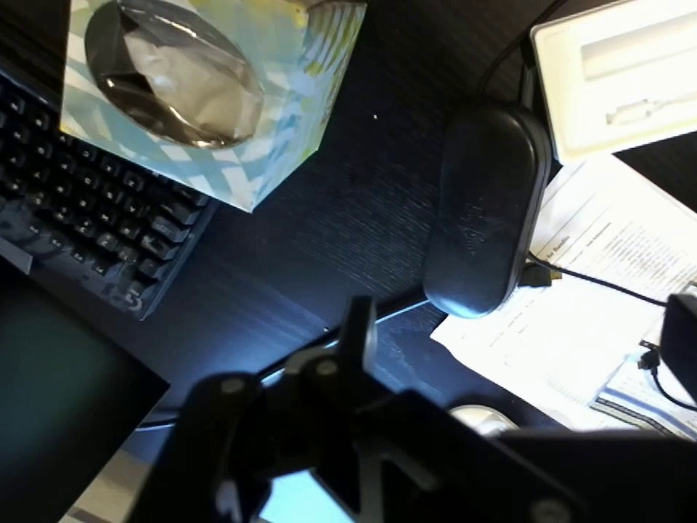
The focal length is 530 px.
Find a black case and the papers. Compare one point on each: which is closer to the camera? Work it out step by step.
Black case: at (489, 210), depth ≈ 37.8 cm
Papers: at (571, 335), depth ≈ 47.5 cm
Comparison: 37.8 < 47.5
Closer: black case
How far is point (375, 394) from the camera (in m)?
0.10
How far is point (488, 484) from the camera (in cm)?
7.3
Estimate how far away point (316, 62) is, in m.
0.29
